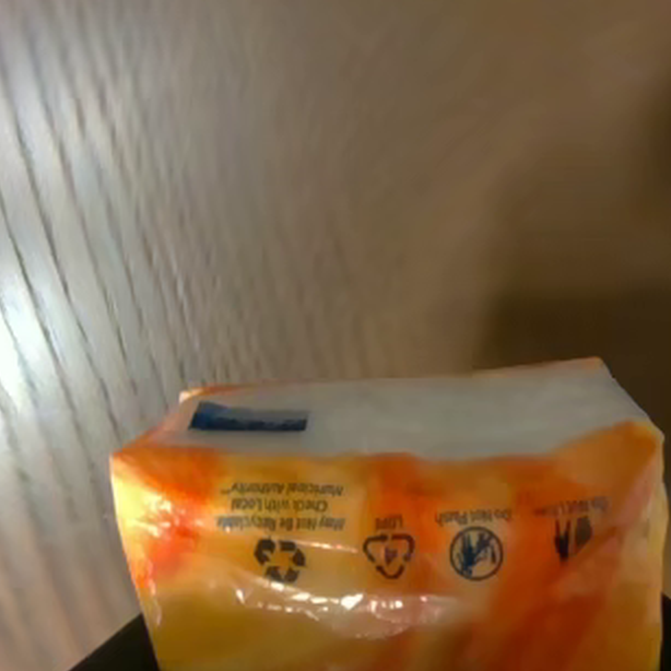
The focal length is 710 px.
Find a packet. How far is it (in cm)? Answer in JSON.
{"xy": [394, 530], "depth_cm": 6.1}
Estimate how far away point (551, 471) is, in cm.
6.3
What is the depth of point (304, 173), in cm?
13.4
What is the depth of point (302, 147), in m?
0.132
